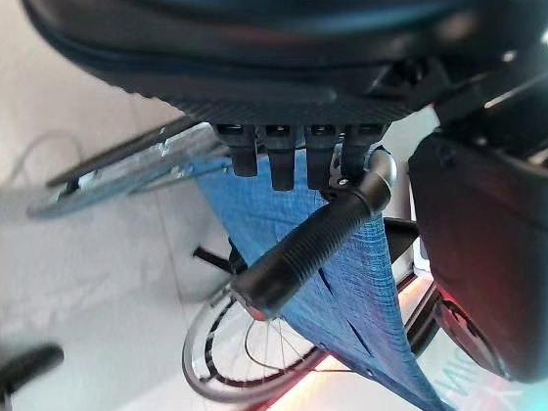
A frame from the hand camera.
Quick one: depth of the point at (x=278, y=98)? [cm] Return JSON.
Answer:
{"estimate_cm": 6.5}
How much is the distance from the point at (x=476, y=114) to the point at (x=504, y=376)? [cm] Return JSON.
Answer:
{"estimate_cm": 7.1}
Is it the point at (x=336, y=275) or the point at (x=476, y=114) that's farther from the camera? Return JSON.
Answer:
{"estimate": "point at (x=336, y=275)"}
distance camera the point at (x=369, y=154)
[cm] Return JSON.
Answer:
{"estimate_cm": 21.4}
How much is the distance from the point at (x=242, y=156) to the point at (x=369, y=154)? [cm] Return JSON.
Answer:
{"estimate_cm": 11.6}
